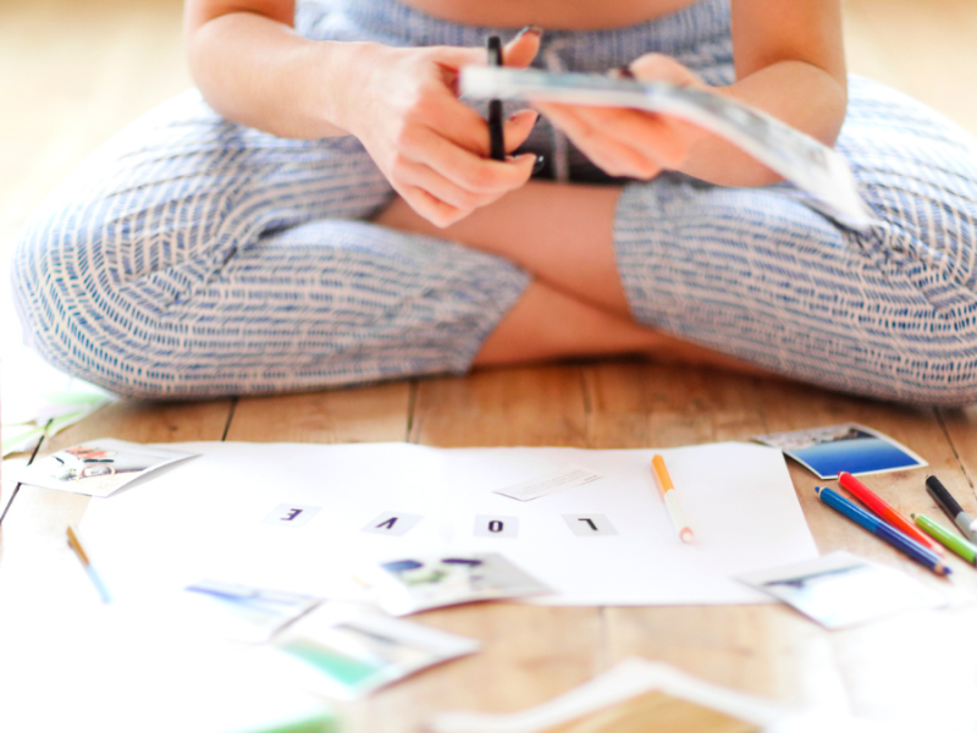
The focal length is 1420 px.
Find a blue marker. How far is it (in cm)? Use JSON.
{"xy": [884, 532], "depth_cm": 82.5}
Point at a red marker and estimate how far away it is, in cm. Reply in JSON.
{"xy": [886, 511], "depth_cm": 84.5}
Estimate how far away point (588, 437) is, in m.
0.978
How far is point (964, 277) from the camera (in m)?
0.943
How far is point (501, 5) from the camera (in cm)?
106.6
